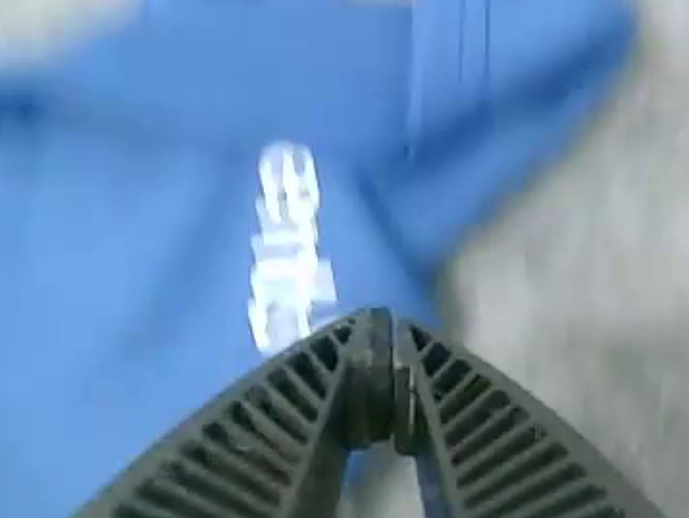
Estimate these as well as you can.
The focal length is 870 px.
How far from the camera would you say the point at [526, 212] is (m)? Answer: 0.229 meters
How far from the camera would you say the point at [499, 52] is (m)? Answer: 0.226 meters
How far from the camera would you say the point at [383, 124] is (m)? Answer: 0.241 meters
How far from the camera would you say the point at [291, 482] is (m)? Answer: 0.098 meters
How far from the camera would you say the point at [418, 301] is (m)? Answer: 0.215 meters
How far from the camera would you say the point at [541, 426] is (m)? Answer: 0.102 meters
